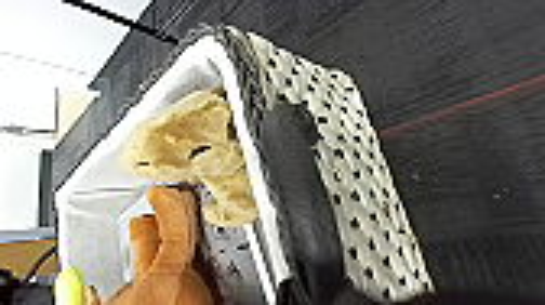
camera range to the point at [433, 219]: 0.570 m
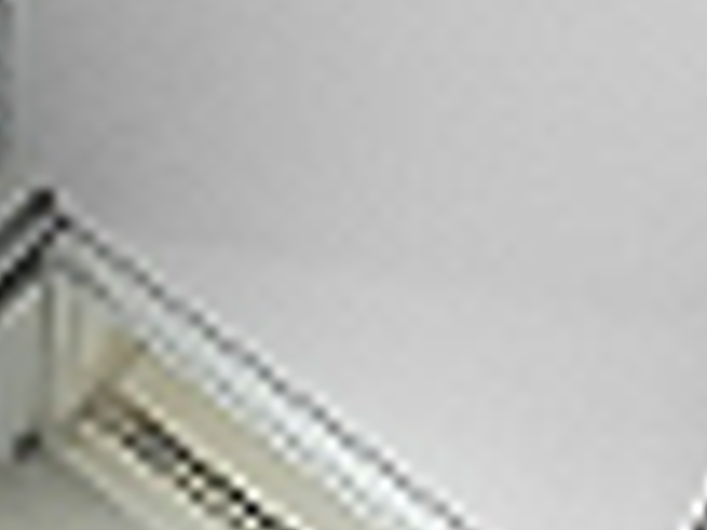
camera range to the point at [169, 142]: 1.259 m
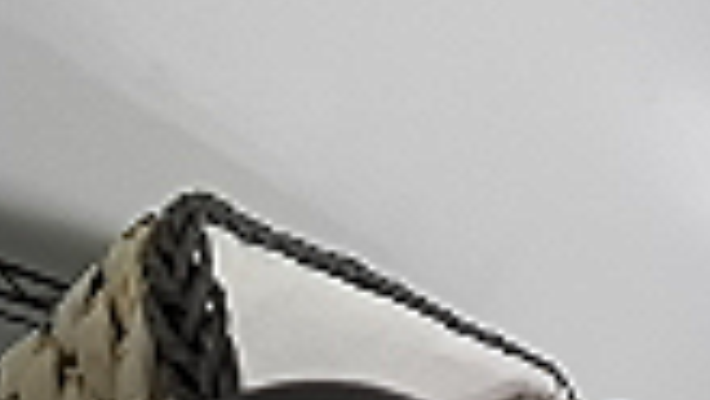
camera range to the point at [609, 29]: 0.489 m
